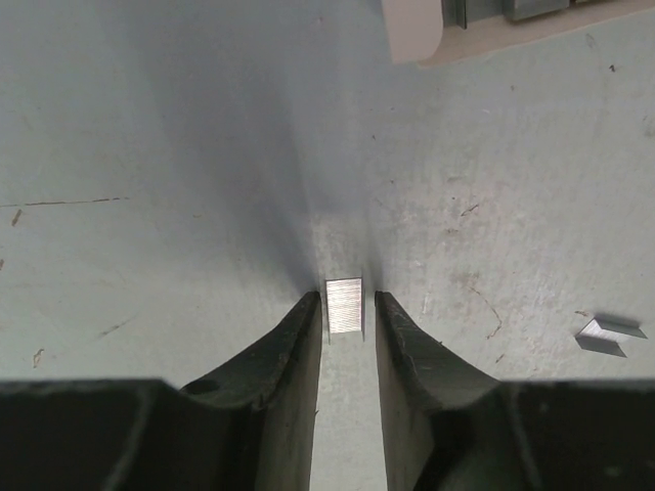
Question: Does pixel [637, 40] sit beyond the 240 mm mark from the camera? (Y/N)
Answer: N

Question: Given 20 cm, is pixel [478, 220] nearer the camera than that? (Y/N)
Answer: Y

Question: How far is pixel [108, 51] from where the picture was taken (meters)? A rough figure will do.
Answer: 0.10 m

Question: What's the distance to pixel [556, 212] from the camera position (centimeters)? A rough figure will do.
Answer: 14 cm

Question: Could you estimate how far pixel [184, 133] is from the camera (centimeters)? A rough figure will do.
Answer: 11 cm

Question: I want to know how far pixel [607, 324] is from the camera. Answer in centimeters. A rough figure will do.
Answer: 17 cm

